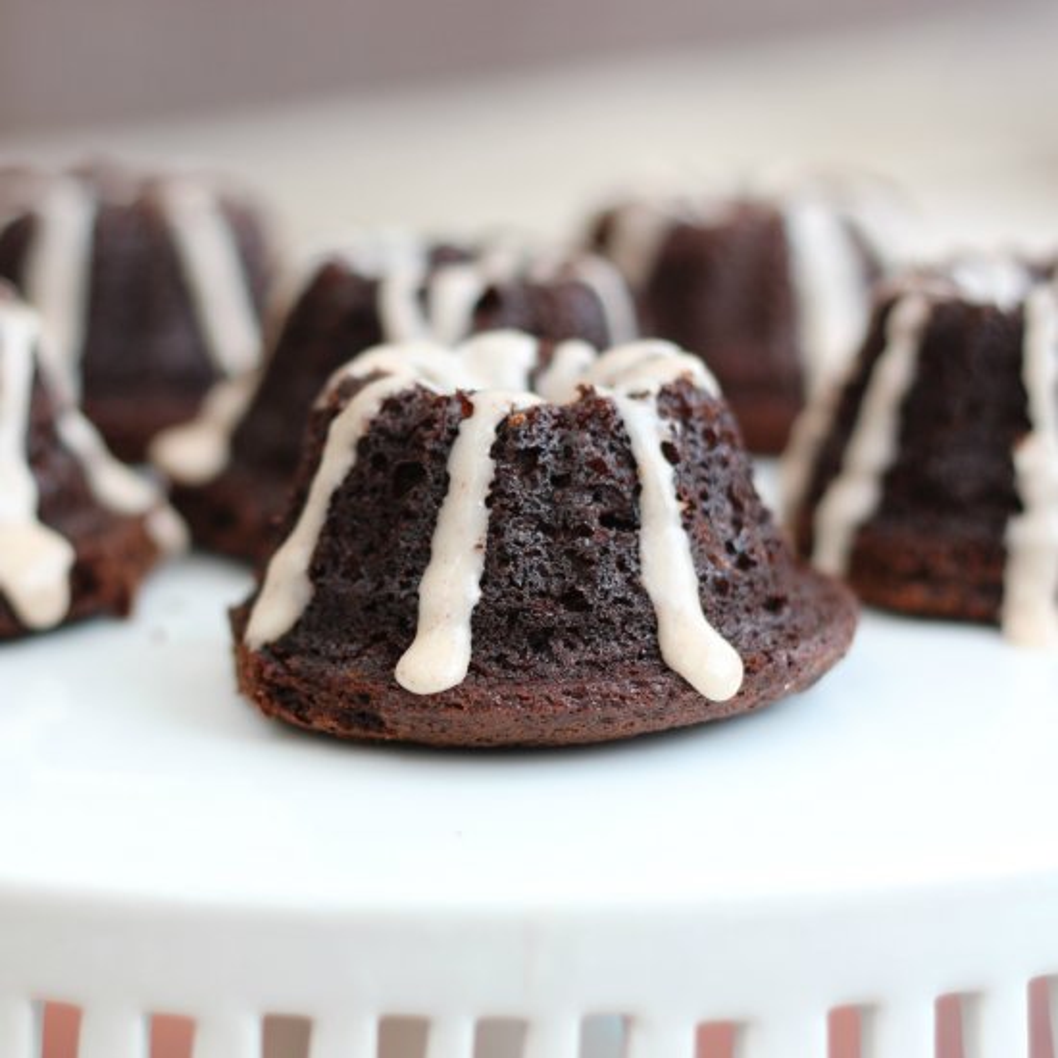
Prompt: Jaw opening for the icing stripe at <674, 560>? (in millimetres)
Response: 6

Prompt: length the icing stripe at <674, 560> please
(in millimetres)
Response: 36

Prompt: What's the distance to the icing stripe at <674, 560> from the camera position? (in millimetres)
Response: 320

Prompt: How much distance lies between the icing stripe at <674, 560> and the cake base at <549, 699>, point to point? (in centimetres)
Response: 2.2

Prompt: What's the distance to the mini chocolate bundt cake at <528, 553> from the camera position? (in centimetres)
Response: 31.8

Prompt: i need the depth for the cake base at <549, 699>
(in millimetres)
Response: 313

